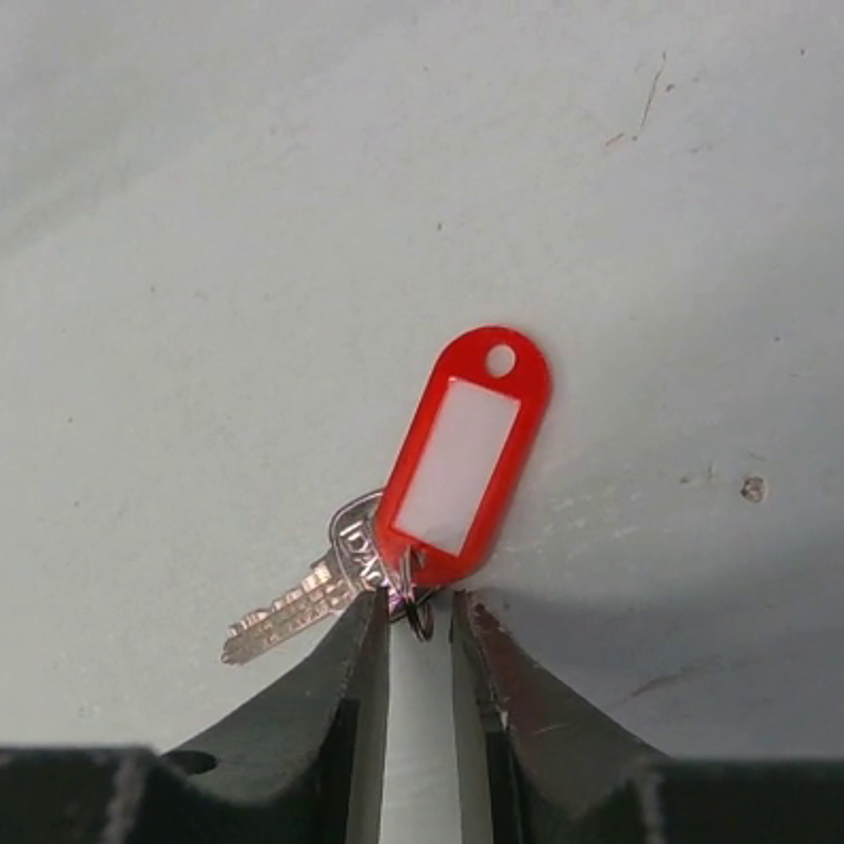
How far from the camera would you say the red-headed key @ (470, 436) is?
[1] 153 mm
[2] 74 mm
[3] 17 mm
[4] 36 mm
[1] 153 mm

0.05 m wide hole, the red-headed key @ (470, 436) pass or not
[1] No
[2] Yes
[2] Yes

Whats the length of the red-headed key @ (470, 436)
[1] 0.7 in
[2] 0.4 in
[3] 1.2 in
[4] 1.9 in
[4] 1.9 in

